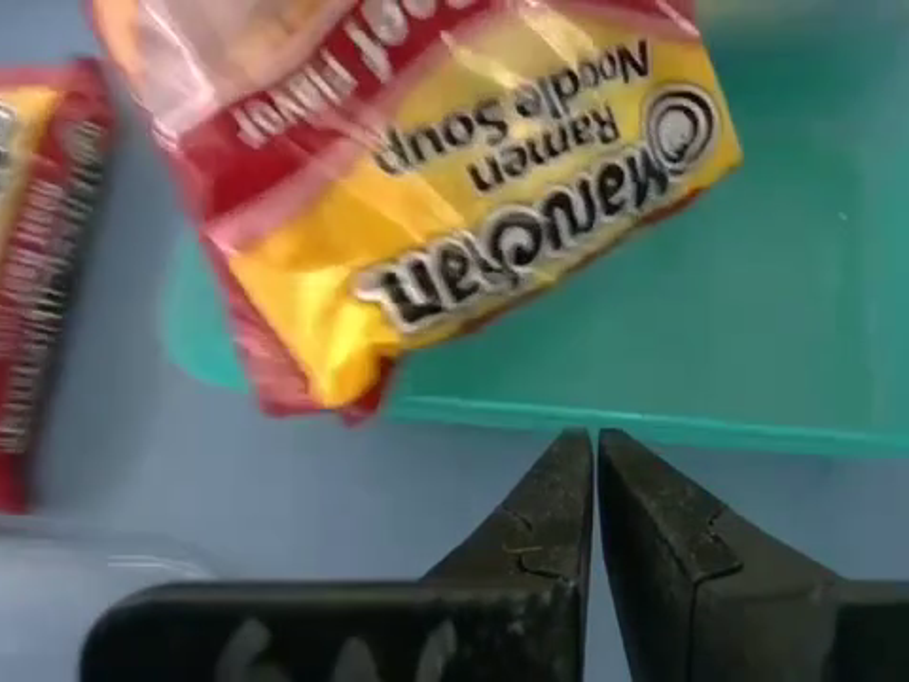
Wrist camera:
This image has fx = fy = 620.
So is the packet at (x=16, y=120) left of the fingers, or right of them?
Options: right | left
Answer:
left
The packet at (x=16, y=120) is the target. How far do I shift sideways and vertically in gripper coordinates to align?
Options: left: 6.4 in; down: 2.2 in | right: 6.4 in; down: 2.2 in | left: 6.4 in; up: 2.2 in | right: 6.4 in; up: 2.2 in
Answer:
left: 6.4 in; up: 2.2 in
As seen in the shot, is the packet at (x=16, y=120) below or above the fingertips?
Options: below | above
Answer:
above
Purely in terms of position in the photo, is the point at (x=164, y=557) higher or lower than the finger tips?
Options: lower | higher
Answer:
lower
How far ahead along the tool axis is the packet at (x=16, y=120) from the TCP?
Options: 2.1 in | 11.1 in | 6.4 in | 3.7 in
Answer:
3.7 in
